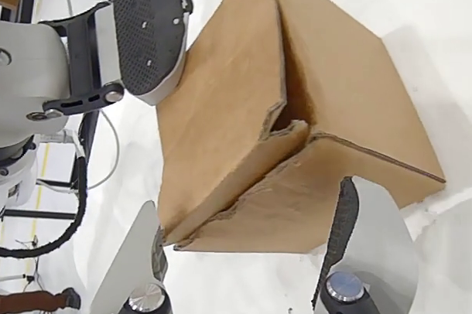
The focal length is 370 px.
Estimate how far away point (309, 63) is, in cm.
11.4
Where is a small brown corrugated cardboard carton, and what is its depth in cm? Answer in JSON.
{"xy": [312, 93], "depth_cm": 10.8}
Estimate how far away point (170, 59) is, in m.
0.154
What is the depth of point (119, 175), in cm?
38.7
